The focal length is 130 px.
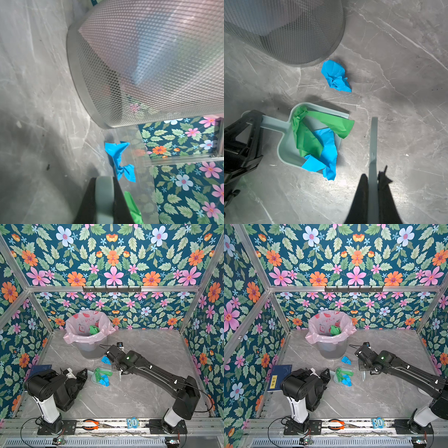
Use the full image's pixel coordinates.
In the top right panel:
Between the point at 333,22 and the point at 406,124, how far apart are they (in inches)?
10.13

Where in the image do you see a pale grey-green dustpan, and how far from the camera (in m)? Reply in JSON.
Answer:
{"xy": [284, 153], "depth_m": 0.297}

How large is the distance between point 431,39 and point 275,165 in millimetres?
450

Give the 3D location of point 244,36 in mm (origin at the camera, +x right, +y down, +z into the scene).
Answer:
(-138, -112, 241)

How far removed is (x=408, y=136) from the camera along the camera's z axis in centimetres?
24.3

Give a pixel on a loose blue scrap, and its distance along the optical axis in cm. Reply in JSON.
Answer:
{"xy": [336, 76], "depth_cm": 29.2}

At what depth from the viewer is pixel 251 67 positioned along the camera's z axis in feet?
1.25

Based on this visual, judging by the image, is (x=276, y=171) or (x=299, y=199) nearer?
(x=299, y=199)

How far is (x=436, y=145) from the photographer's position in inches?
8.76

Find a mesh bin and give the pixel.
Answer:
(279,29)

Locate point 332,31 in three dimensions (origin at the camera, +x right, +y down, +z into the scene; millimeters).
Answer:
(-6, -163, 277)

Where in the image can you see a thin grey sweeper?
(373, 135)

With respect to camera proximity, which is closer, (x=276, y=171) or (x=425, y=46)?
(x=425, y=46)

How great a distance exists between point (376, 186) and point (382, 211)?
0.02 metres

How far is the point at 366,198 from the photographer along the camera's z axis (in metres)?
0.07

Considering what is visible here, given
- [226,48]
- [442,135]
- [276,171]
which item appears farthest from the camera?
[226,48]

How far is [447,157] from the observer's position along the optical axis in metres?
0.21

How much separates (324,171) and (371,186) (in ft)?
0.74

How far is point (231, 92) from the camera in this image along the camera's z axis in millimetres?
391

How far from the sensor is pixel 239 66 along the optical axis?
1.284 ft

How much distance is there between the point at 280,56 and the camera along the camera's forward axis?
1.014ft
